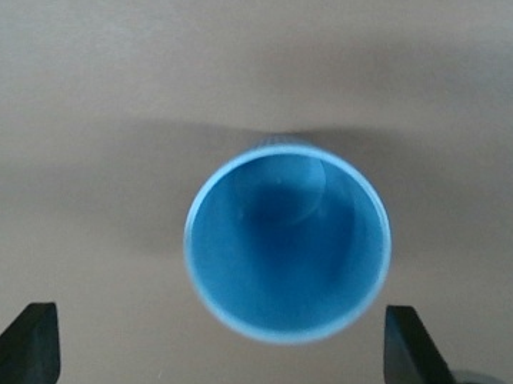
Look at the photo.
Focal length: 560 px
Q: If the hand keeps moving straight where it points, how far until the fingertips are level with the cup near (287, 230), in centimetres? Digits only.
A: 15.5
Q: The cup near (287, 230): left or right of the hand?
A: right
